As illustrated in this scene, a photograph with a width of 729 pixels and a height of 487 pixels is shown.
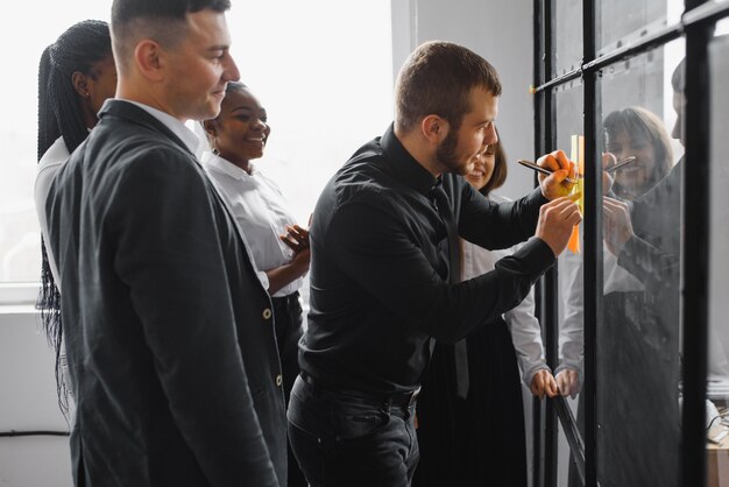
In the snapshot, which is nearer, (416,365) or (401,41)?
(416,365)

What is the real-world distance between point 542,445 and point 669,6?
1.29 m

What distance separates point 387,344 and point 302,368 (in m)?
0.20

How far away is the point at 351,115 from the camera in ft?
7.98

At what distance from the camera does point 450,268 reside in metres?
1.29

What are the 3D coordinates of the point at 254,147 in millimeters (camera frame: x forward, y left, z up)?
(1874, 297, 259)

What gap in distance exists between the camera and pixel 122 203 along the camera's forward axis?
77 centimetres

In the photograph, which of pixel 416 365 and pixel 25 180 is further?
pixel 25 180

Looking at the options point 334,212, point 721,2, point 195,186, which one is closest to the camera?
point 721,2

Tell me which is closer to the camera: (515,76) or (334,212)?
(334,212)

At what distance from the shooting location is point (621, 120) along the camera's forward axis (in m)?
0.96

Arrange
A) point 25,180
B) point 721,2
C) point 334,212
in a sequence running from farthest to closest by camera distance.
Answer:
point 25,180
point 334,212
point 721,2

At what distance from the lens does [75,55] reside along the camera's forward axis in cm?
133

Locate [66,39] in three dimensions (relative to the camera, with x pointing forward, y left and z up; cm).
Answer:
(133, 57, 39)

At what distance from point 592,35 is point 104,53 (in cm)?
89

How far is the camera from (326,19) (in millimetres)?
2387

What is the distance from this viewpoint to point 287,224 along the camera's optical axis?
73.8 inches

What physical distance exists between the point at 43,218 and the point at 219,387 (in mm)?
591

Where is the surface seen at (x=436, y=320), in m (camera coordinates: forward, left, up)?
(1.11, -0.11, -0.12)

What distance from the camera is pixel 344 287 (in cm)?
121

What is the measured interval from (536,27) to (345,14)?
84cm

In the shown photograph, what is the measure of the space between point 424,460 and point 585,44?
3.73 ft

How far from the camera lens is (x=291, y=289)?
1816 millimetres
